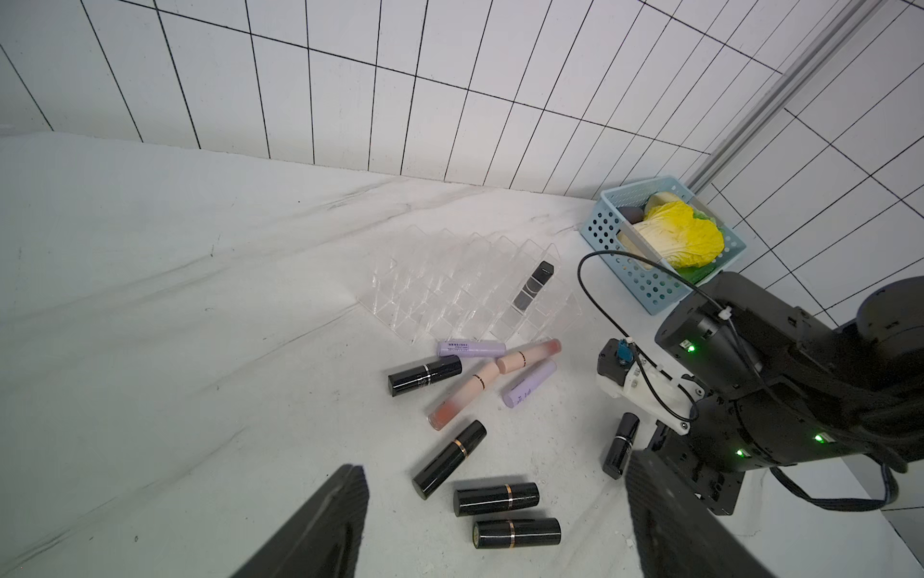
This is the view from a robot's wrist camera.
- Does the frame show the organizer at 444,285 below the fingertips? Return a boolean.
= False
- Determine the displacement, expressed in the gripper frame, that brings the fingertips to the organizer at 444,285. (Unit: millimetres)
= left: 43, down: 97, forward: 316
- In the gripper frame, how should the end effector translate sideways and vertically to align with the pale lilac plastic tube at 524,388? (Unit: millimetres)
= right: 53, down: 170
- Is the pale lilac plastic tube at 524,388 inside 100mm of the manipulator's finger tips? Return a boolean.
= False
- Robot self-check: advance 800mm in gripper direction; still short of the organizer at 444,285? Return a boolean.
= False
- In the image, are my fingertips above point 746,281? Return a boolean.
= False
